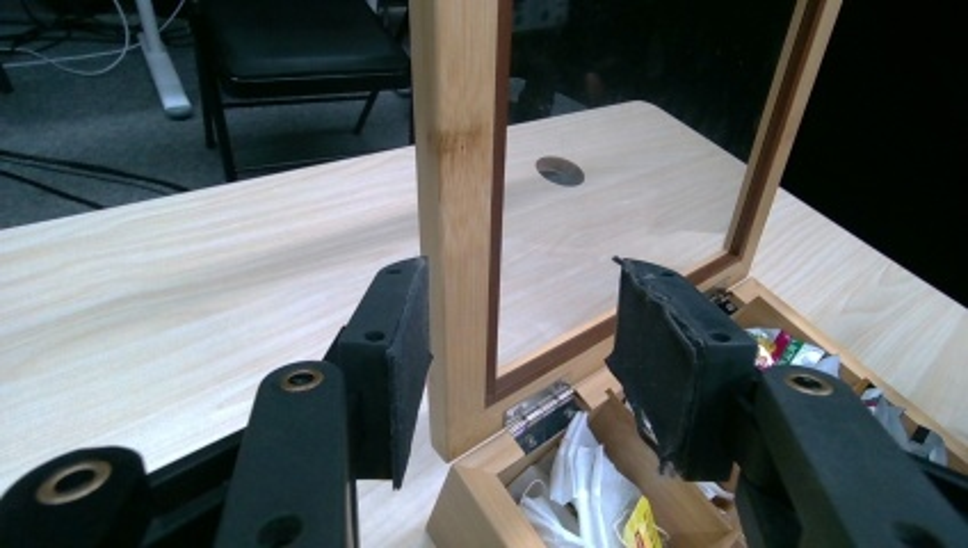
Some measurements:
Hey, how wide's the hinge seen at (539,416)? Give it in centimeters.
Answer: 1.9
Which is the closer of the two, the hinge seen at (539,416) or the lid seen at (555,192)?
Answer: lid
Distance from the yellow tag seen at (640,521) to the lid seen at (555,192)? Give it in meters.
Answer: 0.133
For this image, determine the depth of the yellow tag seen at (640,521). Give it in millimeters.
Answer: 194
